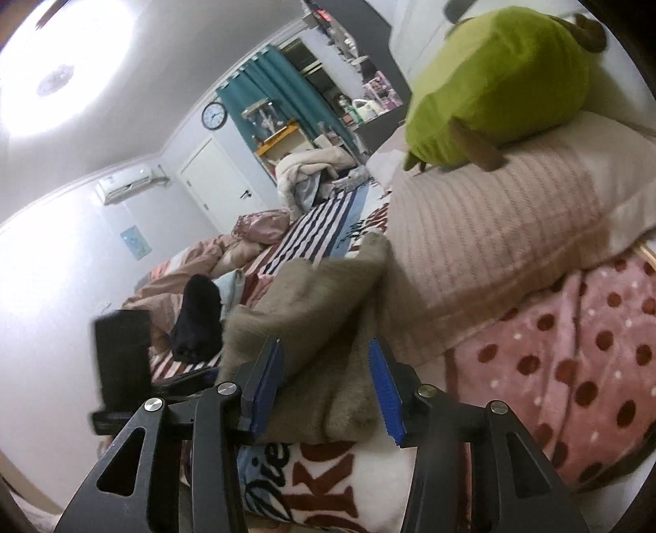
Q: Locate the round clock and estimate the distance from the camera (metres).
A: (214, 116), 2.75 m
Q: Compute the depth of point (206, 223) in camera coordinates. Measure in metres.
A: 3.58 m.
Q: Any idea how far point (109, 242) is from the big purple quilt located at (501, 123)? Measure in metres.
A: Not in view.
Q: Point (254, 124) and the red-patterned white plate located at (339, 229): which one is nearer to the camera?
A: Not in view.
